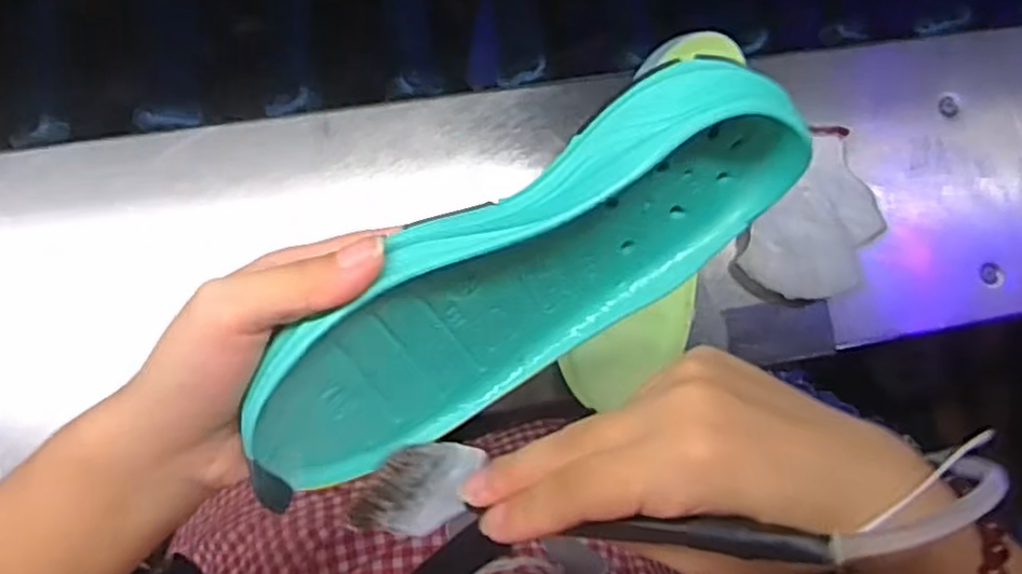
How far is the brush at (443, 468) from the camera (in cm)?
24.9
